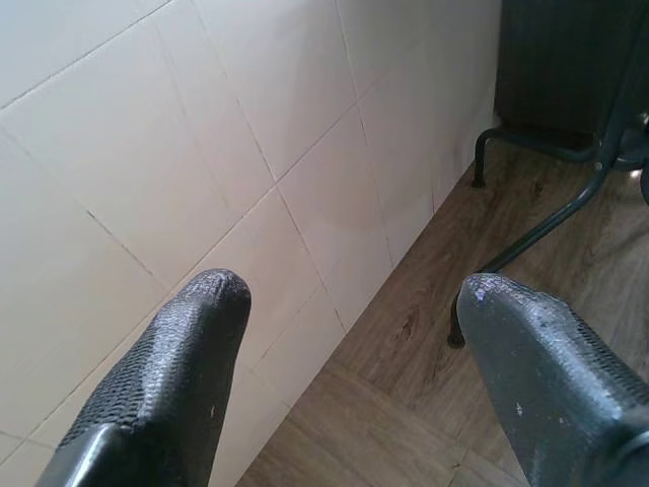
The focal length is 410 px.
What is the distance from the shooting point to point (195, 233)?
1.556 ft

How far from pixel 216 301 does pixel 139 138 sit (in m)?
0.359

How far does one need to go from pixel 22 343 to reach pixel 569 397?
1.472 ft

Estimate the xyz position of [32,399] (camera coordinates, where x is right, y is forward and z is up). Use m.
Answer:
(-0.287, 0.401, -0.153)

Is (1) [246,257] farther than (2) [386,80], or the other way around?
(2) [386,80]

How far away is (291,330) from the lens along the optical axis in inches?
27.95

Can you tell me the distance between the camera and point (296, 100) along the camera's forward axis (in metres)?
0.518

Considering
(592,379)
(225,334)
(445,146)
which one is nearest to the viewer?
(592,379)

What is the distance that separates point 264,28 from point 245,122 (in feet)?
0.331

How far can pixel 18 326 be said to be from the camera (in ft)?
1.202

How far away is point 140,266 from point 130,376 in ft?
1.349

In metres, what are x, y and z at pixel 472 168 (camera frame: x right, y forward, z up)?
(0.370, 1.046, 0.188)

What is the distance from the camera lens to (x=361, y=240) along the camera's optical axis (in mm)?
779

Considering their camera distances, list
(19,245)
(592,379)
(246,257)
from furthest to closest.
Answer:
(246,257)
(19,245)
(592,379)

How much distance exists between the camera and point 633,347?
28.05 inches

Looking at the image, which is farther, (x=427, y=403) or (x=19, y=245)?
(x=427, y=403)

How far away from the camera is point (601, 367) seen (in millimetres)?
60

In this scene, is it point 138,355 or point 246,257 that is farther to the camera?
point 246,257

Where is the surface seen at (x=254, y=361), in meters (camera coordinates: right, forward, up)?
(-0.116, 0.658, -0.190)

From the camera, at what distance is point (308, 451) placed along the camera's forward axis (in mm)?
755

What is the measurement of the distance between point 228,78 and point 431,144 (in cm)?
52.6

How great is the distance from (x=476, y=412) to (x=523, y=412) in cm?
72.5

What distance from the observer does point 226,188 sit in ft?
1.592
